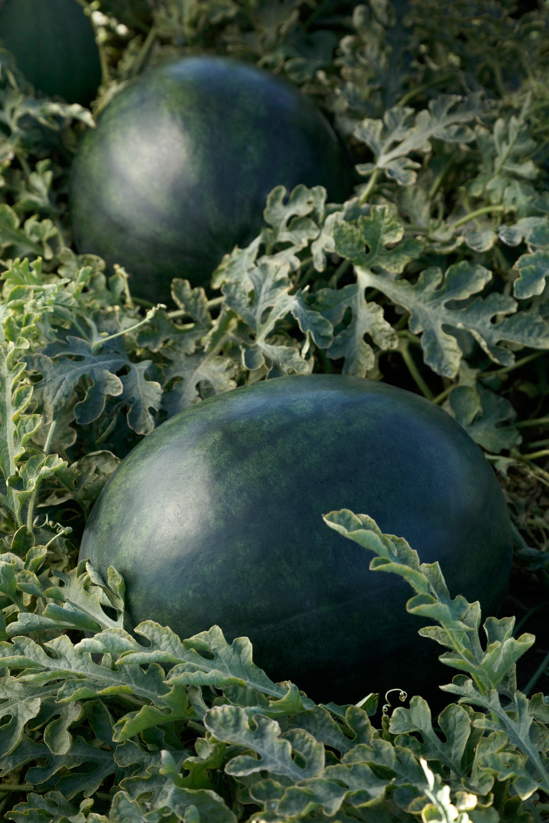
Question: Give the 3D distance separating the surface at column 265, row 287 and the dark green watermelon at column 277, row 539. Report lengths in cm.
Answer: Close to 28.2 centimetres.

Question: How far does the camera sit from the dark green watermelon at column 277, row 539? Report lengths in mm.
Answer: Close to 875 millimetres.

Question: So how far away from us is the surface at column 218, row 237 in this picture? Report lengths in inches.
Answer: About 47.7 inches.

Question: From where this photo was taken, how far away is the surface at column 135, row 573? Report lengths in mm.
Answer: The camera is 902 millimetres from the surface at column 135, row 573.

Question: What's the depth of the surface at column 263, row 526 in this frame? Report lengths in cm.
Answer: That's 87.9 centimetres.

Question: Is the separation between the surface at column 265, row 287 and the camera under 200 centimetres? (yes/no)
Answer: Yes

